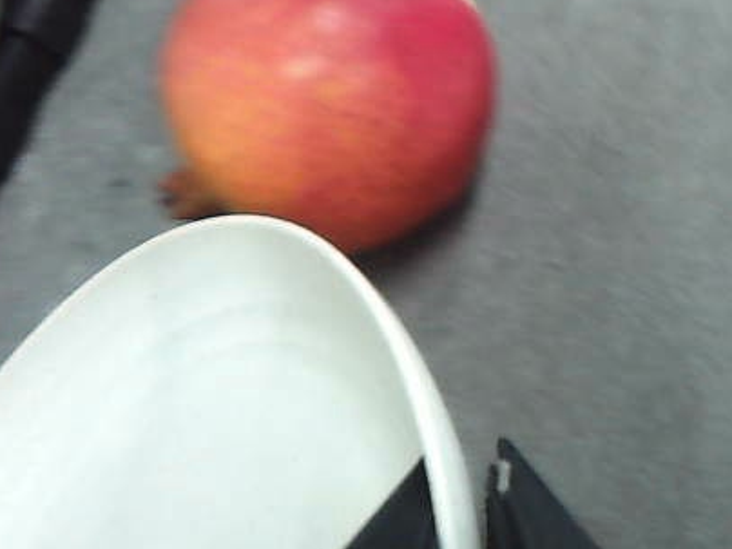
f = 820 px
What's the z-distance of the spot at pixel <526, 98> from the camera in inches? 9.2 inches
How far away from the viewer does the spot at pixel <392, 524> sit in inches? 3.9 inches
What is the distance between the camera and the spot at pixel <356, 200> in inches? 7.4 inches
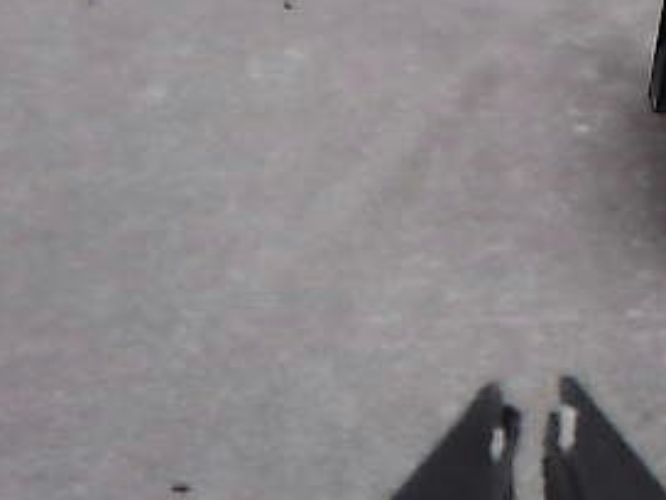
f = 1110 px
What's the z-distance of the spot at pixel <216, 356> from the camera in inches? 11.8 inches
How far away from the viewer does the spot at pixel <378, 172> sit in inches? 14.3 inches
What is the distance between the camera and the spot at pixel <175, 268> in inches? 12.9 inches
